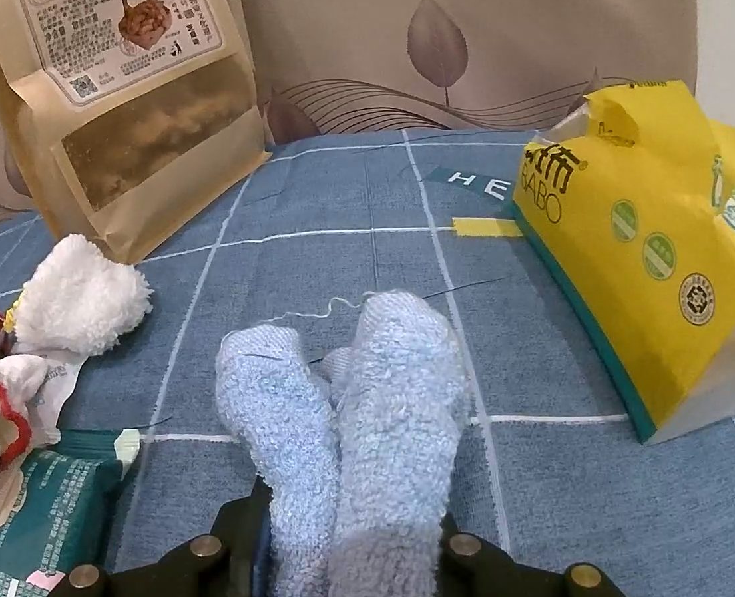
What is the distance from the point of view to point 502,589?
0.192 ft

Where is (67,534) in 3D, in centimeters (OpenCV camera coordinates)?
(-9.0, 6.7, 8.3)

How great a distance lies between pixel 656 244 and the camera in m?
0.113

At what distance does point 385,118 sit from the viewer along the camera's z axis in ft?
1.150

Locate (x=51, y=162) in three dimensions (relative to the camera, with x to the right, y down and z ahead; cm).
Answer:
(-16.6, -8.2, 16.5)

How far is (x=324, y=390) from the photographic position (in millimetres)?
104

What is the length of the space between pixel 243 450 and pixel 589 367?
0.137 meters

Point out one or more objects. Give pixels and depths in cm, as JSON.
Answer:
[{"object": "brown snack bag", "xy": [116, 98], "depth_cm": 18.5}, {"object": "yellow tissue pack", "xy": [670, 243], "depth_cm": 10.7}]

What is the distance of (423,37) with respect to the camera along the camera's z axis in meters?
0.299

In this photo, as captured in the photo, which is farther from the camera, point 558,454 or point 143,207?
point 143,207

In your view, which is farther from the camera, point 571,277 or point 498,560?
point 571,277

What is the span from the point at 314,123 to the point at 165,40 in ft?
0.535

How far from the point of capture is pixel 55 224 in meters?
0.211

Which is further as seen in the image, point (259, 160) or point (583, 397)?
point (259, 160)

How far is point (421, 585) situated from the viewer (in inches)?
2.47

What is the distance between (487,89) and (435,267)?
0.235m

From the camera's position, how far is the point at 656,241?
0.370ft
